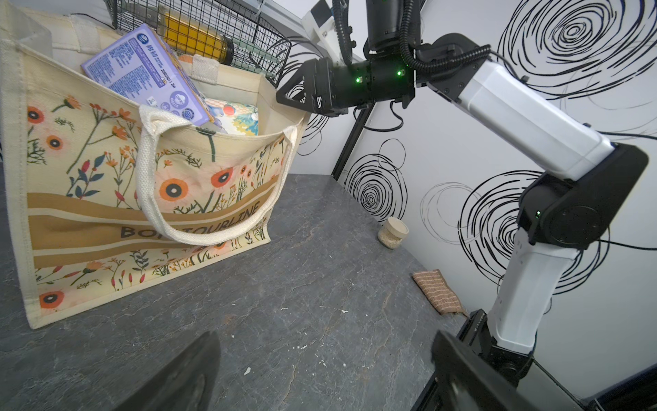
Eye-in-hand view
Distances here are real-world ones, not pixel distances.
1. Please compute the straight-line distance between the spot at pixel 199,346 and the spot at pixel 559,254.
About 45.8 cm.
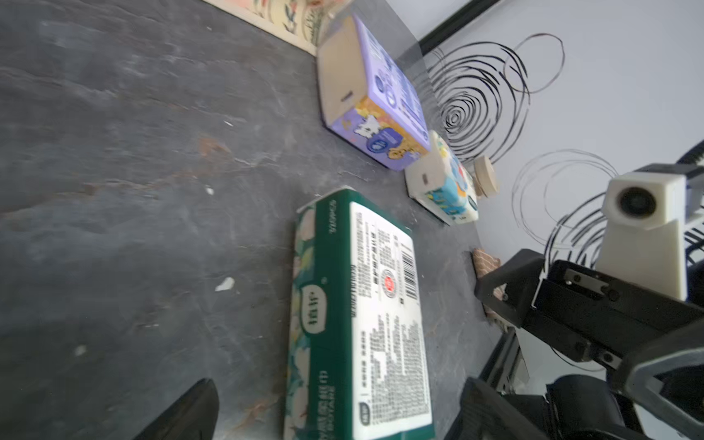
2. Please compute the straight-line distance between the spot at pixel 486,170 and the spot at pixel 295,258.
About 49.2 cm.
